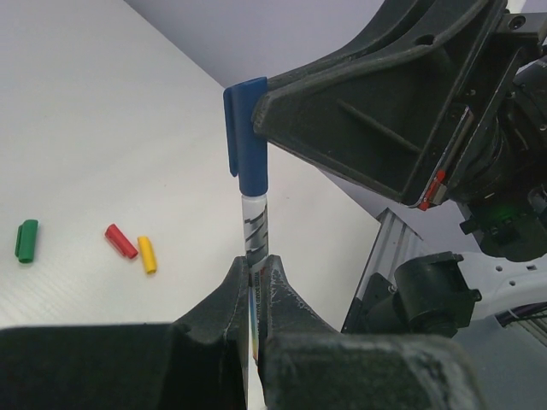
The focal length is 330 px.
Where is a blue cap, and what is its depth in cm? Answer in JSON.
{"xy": [248, 149], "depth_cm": 12.0}
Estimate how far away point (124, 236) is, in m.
0.35
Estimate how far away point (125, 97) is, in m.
0.49
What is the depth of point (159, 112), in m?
0.51
